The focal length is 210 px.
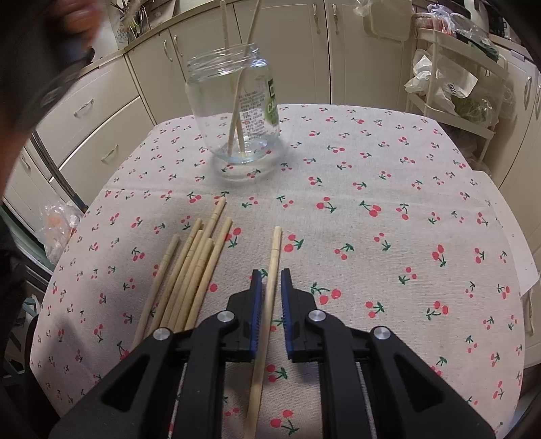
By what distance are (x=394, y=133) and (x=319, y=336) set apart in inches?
9.96

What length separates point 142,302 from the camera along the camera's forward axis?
0.13 m

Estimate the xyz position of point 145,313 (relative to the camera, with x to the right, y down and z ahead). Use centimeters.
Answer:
(-9.3, 6.4, 12.3)

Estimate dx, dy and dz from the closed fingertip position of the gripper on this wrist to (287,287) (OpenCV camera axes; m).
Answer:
(0.007, -0.006, -0.029)

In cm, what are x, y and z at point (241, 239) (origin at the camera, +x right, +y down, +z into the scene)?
(-2.3, 1.0, 15.3)

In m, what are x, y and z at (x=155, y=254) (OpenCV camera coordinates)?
(-0.099, 0.024, 0.157)

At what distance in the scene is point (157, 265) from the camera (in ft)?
0.49

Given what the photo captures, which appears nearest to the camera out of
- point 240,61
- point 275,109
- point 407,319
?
point 407,319

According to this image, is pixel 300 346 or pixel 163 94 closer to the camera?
pixel 300 346

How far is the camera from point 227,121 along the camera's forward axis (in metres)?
0.17

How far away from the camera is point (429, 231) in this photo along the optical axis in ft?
0.42

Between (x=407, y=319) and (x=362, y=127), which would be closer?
(x=407, y=319)

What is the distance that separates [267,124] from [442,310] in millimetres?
208

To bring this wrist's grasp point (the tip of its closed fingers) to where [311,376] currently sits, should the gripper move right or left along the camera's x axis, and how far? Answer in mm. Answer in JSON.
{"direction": "right", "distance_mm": 20}

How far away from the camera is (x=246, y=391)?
0.09m

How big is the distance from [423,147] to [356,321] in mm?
219

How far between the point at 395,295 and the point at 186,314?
13.7cm

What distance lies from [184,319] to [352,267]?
116mm

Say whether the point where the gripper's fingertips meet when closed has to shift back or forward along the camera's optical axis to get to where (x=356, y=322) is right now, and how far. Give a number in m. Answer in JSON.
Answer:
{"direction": "back", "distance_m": 0.024}

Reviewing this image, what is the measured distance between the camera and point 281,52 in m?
0.65

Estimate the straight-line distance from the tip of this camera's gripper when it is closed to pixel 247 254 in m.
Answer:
0.03

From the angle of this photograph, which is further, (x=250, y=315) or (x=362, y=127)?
(x=362, y=127)

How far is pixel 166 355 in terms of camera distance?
0.176ft

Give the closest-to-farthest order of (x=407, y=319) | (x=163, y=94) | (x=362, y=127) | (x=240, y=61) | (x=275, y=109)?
1. (x=407, y=319)
2. (x=240, y=61)
3. (x=275, y=109)
4. (x=362, y=127)
5. (x=163, y=94)

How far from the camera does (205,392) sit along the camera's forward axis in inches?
1.61

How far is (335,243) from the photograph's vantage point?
13.9cm

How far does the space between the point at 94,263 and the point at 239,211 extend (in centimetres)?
16.9
